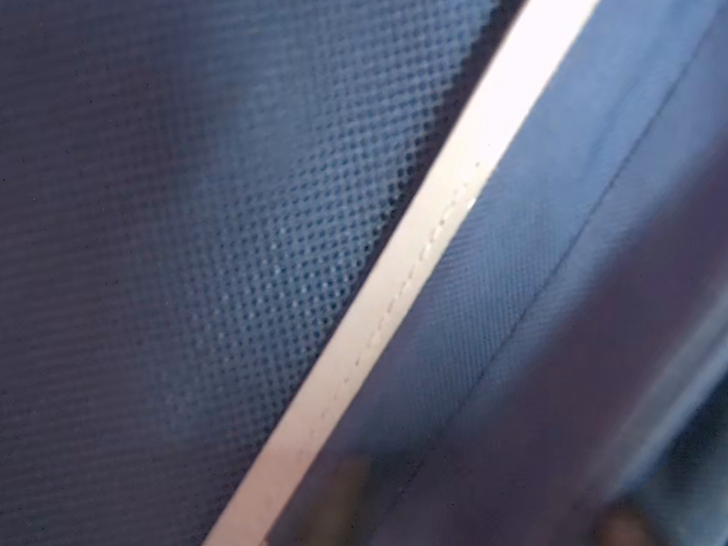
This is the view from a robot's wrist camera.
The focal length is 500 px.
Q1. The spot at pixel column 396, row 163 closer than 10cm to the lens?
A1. Yes.

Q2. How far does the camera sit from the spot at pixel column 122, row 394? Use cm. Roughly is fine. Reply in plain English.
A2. From where the picture was taken, the spot at pixel column 122, row 394 is about 10cm away.

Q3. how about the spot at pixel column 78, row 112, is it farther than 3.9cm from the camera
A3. Yes.

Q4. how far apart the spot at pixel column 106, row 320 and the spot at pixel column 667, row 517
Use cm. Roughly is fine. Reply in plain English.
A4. The spot at pixel column 667, row 517 lies at a distance from the spot at pixel column 106, row 320 of about 10cm.

